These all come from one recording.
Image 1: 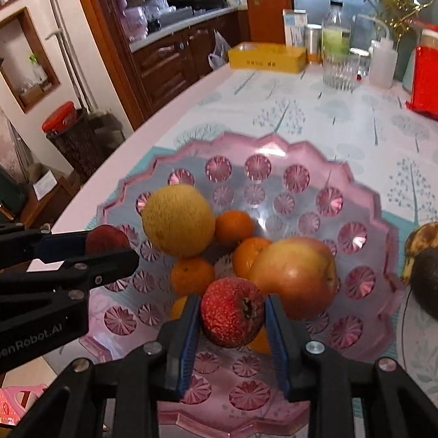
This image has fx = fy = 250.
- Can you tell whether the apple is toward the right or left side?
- right
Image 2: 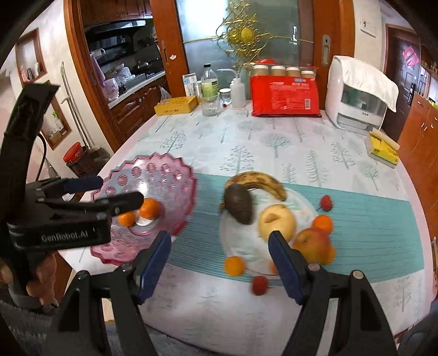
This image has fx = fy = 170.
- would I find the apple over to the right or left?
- right
